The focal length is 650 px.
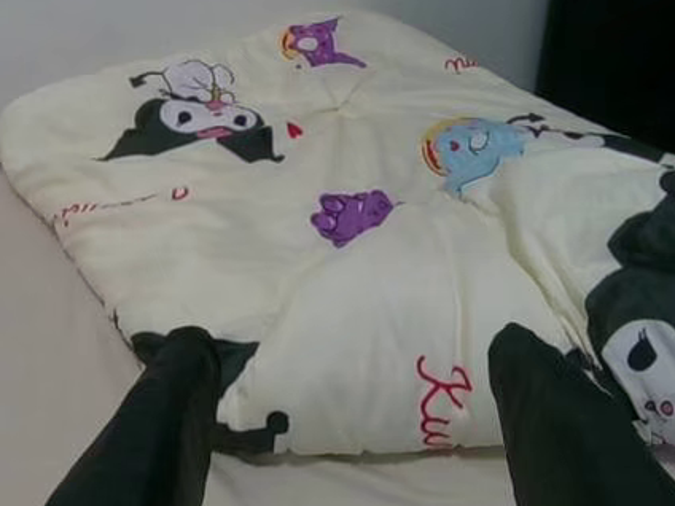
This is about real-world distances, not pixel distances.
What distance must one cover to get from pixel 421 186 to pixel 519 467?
23.82 inches

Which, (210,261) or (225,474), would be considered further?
(210,261)

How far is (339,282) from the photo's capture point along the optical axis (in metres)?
0.48

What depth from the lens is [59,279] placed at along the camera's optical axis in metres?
0.65

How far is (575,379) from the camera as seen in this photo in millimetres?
92

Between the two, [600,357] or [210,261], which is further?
[210,261]

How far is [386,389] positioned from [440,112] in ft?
1.51

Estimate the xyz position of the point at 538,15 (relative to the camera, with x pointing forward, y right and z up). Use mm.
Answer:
(1290, 393, 466)

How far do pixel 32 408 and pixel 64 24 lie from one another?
50.4cm

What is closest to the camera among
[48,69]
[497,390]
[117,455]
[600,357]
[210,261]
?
[117,455]

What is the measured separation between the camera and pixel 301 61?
2.929 feet

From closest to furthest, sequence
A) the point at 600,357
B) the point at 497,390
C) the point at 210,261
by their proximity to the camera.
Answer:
the point at 497,390 < the point at 600,357 < the point at 210,261

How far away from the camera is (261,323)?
20.64 inches

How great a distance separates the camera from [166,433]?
0.07 meters

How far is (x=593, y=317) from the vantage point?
44.7cm

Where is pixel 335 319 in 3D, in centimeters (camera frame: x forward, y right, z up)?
(46.2, -0.2, -4.7)

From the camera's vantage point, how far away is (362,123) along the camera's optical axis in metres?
0.79

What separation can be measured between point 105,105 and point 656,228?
0.62 metres

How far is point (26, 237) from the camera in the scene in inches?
27.67

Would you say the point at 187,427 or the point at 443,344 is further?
the point at 443,344

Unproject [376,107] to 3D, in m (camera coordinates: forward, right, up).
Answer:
(0.823, 0.048, 0.183)

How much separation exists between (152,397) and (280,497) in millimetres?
414

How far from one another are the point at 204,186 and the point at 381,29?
1.406ft
